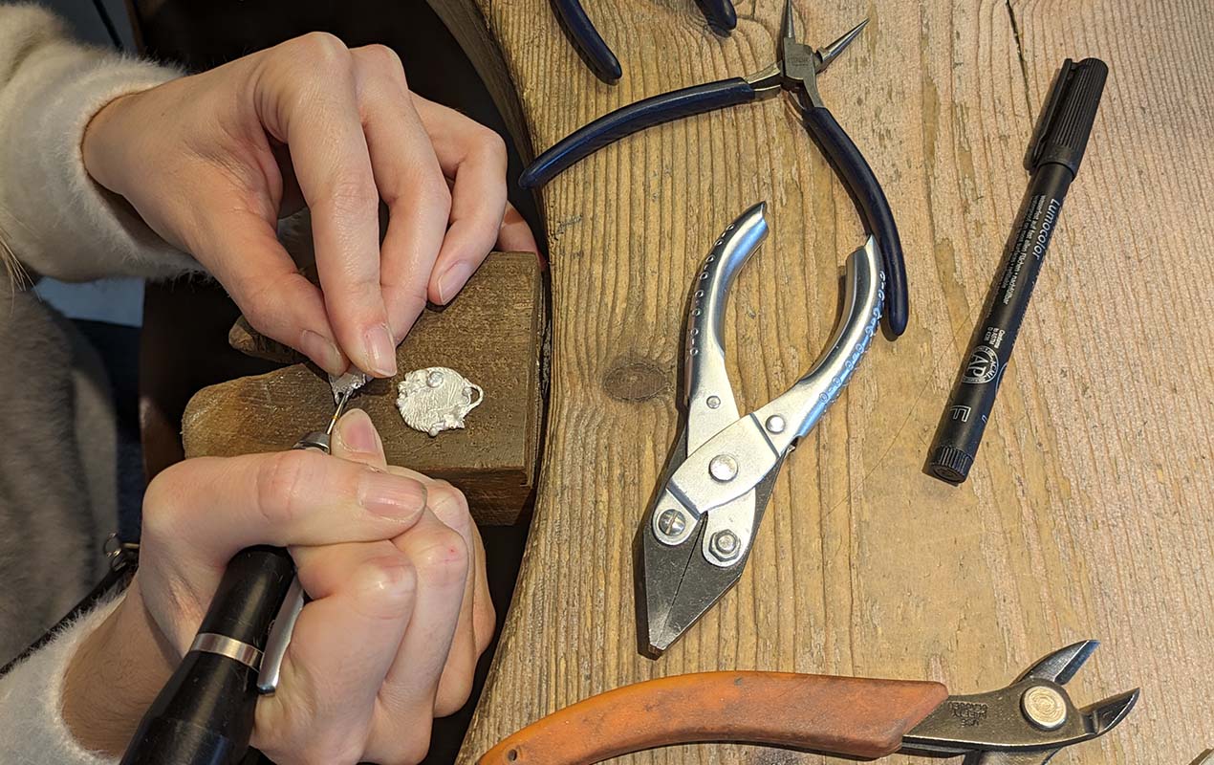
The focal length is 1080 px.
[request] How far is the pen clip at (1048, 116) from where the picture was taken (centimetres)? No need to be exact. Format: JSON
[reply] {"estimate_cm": 36}
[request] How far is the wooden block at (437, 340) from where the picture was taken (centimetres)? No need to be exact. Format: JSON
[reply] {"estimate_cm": 32}
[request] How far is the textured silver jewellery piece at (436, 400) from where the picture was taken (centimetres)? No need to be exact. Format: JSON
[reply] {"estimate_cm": 30}
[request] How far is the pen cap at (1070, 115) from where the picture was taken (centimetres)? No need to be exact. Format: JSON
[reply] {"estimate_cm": 35}
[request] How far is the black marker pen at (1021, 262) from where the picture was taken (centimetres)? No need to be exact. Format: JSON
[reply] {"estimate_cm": 33}
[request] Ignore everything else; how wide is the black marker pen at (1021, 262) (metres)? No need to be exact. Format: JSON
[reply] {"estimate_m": 0.01}
